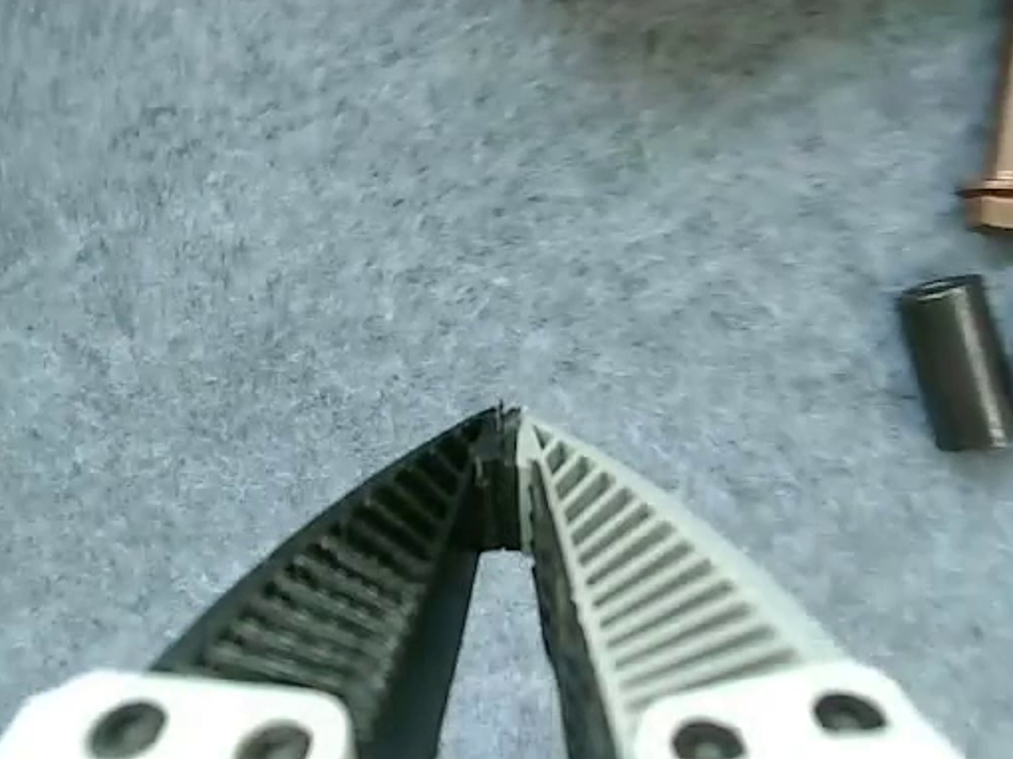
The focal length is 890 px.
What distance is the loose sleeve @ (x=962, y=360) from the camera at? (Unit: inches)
7.0 in
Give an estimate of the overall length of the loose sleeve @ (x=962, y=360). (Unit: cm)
3.4 cm
